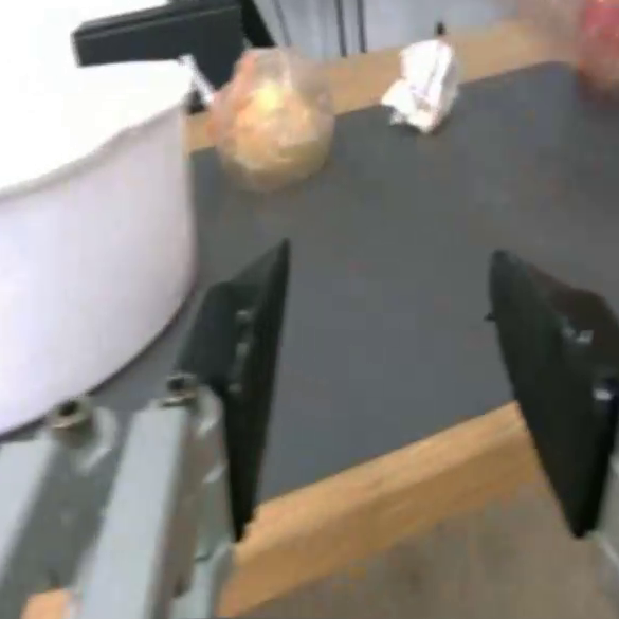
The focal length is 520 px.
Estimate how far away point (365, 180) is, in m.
0.40
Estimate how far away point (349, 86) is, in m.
0.68
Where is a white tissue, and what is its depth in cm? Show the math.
Position in the image: (421, 98)
Edges: (402, 76), (455, 97)
Size in pixels = √((455 - 402)² + (97 - 76)²) = 57 px
True size ≈ 5.5 cm
Depth = focal length × true size / size in pixels = 520 × 5.5 / 57 = 50.2 cm
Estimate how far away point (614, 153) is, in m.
0.39
